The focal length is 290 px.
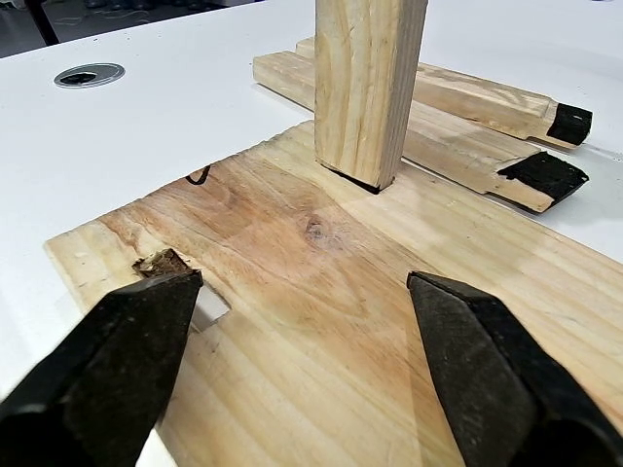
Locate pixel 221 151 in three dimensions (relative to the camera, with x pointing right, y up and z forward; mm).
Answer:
(-60, 68, 194)

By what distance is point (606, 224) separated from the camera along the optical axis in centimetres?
15.5

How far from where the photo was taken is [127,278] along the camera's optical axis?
108 millimetres

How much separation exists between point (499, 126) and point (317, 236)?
18.1 cm

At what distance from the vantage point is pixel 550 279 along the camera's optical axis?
4.61 inches

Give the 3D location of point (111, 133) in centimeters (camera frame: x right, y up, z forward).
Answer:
(-13.8, 8.3, 20.4)

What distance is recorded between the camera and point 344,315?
10.5cm

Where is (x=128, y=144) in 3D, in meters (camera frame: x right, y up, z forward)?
(-0.122, 0.073, 0.196)

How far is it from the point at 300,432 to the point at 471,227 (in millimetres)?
113

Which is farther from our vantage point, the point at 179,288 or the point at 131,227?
the point at 131,227

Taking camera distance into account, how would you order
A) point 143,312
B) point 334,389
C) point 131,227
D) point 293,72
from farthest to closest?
point 293,72 > point 131,227 > point 334,389 > point 143,312

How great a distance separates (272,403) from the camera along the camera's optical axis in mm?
85

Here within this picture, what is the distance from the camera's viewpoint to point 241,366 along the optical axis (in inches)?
3.42

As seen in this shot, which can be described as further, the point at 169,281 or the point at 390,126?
the point at 390,126

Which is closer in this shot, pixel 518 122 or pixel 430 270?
pixel 430 270

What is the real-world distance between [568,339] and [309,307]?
8.8 cm

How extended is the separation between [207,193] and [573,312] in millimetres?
155

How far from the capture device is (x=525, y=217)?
146mm

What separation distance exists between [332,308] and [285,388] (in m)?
0.031

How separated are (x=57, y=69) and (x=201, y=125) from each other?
0.187 metres

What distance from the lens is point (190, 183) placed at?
0.458ft

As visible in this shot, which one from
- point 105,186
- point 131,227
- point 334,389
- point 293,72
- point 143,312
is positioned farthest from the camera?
point 293,72

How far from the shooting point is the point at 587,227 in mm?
153
